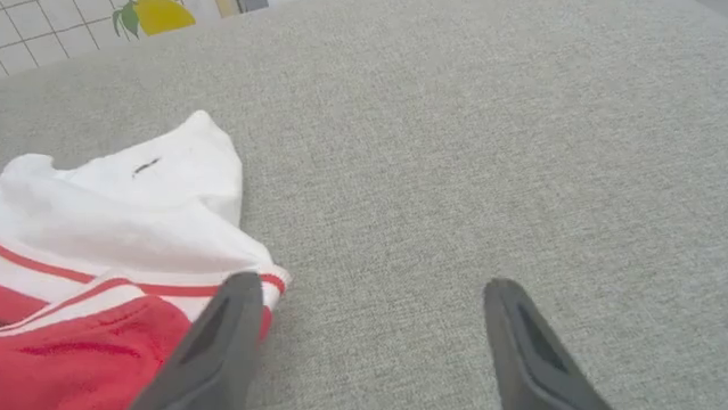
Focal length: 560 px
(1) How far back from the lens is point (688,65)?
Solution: The depth is 11.0 in.
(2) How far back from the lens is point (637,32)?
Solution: The depth is 12.2 in.
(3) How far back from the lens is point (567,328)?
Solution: The depth is 6.6 in.
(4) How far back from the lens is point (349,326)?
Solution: The depth is 6.9 in.
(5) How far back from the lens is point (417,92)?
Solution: The depth is 10.8 in.
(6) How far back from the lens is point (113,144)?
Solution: The depth is 10.7 in.
